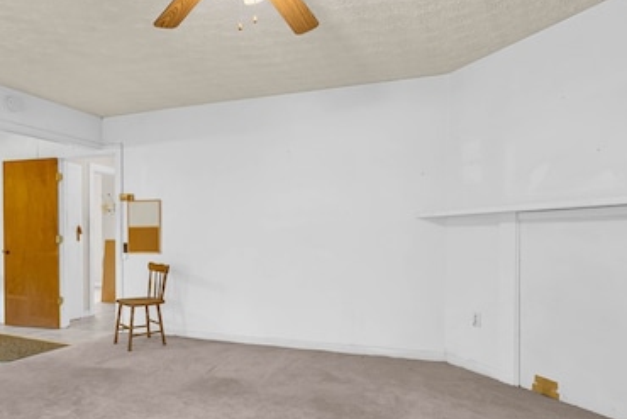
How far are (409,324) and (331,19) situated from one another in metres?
2.61

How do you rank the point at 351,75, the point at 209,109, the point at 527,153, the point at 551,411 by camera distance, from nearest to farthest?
the point at 551,411 < the point at 527,153 < the point at 351,75 < the point at 209,109

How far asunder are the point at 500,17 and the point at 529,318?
6.71 feet

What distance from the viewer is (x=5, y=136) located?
5412 mm

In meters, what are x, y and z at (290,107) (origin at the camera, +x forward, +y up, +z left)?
(4.43, 0.99, 0.26)

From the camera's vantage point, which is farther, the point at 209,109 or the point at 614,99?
the point at 209,109

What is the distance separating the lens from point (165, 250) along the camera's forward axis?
186 inches

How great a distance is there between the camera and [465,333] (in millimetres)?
3745

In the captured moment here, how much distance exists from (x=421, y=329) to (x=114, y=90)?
3621 mm

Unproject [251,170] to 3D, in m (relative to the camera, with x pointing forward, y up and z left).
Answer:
(4.52, 0.39, 0.67)

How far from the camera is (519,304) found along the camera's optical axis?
332cm

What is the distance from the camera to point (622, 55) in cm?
283

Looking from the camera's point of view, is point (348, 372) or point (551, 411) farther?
point (348, 372)

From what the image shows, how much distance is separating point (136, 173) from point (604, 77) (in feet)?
14.1

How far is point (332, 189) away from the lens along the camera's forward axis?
4.27 m

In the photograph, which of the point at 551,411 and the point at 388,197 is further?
the point at 388,197

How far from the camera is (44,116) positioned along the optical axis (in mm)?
4257

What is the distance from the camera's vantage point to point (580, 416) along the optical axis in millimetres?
2750

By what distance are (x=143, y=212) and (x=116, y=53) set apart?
2.02 metres

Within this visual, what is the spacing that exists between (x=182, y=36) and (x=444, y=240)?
8.83 feet

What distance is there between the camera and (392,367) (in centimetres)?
369

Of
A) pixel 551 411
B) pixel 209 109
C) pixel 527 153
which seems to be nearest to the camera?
pixel 551 411

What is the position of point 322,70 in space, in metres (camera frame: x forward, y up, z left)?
(3.83, 1.16, -0.05)
